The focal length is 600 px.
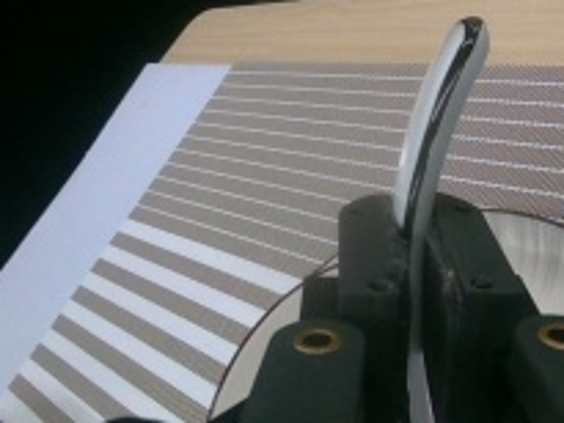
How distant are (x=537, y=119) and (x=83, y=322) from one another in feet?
1.004

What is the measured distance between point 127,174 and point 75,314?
0.118 metres

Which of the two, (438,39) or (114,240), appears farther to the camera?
(114,240)

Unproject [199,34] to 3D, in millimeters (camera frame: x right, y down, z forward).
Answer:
(-80, -175, 600)

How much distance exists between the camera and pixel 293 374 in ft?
0.217

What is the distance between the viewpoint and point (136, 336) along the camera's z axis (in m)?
0.368

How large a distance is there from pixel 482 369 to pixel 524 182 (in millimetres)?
216

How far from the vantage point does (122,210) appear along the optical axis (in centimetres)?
45.7

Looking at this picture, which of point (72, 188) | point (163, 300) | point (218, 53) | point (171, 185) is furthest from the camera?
point (218, 53)

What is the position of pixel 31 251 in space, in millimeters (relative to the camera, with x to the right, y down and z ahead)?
(-196, 31, 499)

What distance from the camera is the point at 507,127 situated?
0.964 feet

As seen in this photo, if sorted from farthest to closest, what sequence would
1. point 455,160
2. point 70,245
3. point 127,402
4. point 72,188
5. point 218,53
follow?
1. point 218,53
2. point 72,188
3. point 70,245
4. point 127,402
5. point 455,160

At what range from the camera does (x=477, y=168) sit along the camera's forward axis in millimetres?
291

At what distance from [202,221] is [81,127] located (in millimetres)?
492

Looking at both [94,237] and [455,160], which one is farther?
[94,237]

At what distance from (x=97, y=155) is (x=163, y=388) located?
26.0cm

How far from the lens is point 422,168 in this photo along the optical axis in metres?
0.093

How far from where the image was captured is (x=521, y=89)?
0.992 feet

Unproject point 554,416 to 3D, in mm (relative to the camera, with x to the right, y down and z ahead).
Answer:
(28, 21, 59)

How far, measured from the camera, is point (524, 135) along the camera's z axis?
28.6 cm

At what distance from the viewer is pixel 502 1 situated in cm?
38.2

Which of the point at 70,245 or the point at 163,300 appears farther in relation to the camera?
the point at 70,245

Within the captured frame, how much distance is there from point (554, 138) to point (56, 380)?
325 mm
